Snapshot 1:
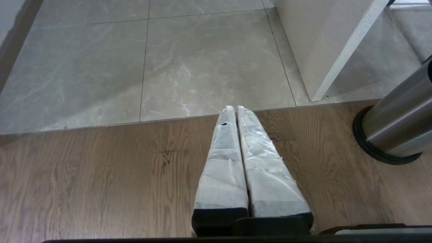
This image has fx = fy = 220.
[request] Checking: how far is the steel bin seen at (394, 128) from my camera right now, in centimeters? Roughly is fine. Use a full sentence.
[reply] The range from the camera to the steel bin seen at (394, 128) is 64 cm.
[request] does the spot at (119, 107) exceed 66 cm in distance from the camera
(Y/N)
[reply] Y.
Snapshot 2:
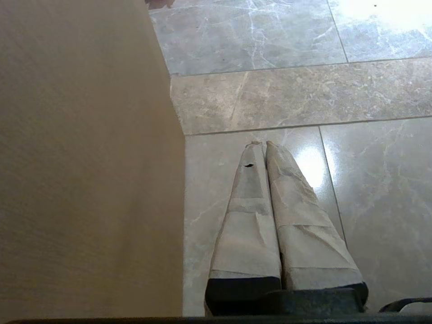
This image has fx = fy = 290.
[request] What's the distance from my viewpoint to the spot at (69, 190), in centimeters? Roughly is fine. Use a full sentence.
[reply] The spot at (69, 190) lies at roughly 29 cm from the camera.
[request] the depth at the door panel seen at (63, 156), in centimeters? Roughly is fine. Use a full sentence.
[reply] The door panel seen at (63, 156) is at a depth of 29 cm.
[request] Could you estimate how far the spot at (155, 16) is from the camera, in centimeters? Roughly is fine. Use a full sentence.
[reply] The distance between the lens and the spot at (155, 16) is 120 cm.
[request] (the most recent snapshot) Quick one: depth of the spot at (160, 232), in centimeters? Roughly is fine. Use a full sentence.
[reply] Looking through the camera, the spot at (160, 232) is about 56 cm away.
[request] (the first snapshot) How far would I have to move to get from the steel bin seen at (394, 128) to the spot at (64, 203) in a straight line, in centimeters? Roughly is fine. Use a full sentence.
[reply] The real-world distance between the steel bin seen at (394, 128) and the spot at (64, 203) is approximately 103 cm.
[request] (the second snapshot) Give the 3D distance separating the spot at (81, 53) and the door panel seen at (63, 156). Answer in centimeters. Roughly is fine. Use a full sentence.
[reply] The straight-line distance between the spot at (81, 53) and the door panel seen at (63, 156) is 13 cm.
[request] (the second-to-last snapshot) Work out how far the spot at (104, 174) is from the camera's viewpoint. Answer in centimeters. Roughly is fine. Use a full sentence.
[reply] The camera sees the spot at (104, 174) at a depth of 74 cm.
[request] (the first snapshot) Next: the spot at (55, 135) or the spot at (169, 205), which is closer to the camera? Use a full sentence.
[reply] Between the spot at (55, 135) and the spot at (169, 205), the one closer to the camera is the spot at (169, 205).
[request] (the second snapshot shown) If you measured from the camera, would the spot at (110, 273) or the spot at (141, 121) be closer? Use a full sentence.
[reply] Of the spot at (110, 273) and the spot at (141, 121), the one in front from the camera's view is the spot at (110, 273).
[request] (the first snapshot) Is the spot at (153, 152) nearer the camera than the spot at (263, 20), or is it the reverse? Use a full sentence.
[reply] Out of the spot at (153, 152) and the spot at (263, 20), closest to the camera is the spot at (153, 152).
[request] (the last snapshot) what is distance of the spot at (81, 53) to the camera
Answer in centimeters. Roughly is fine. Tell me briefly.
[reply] The spot at (81, 53) sits 34 cm from the camera.
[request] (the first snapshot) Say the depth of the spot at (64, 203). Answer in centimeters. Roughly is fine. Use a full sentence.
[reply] Seen from the camera, the spot at (64, 203) lies at a depth of 70 cm.
